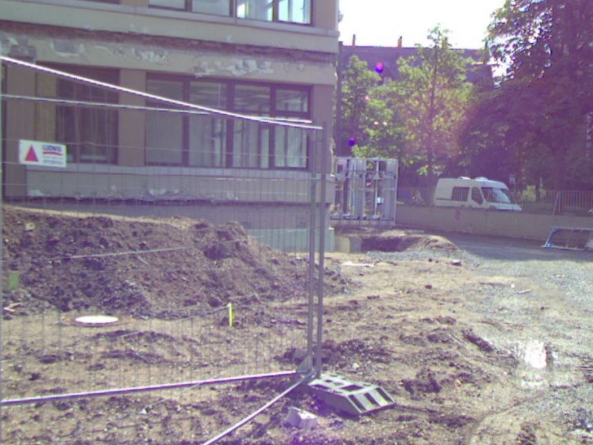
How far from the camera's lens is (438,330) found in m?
9.06

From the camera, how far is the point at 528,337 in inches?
364

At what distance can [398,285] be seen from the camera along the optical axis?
45.2 feet

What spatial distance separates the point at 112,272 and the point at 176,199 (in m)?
12.5

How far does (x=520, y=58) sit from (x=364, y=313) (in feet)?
83.2

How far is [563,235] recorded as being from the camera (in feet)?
91.7

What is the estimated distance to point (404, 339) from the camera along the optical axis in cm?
849

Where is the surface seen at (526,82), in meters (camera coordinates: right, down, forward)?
(9.13, -5.35, 31.72)

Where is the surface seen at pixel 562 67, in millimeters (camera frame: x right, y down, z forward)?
(10519, -5859, 31566)

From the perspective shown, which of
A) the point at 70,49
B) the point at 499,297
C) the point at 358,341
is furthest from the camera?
the point at 70,49

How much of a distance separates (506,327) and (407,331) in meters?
1.61

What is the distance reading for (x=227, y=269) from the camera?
39.0 ft

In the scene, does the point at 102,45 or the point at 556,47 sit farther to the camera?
the point at 556,47

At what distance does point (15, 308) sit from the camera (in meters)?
9.46

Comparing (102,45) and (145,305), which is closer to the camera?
(145,305)

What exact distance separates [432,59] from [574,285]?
29462 millimetres

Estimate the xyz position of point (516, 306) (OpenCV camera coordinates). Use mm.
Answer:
(3234, 1175, 11759)

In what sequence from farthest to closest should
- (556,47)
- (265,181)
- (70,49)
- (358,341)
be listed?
(556,47), (265,181), (70,49), (358,341)

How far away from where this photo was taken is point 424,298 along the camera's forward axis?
12.0 metres

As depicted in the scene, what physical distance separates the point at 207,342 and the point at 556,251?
1750cm

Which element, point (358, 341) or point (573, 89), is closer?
point (358, 341)

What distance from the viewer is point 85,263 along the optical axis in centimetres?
1054

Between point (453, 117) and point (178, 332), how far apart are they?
94.1 ft
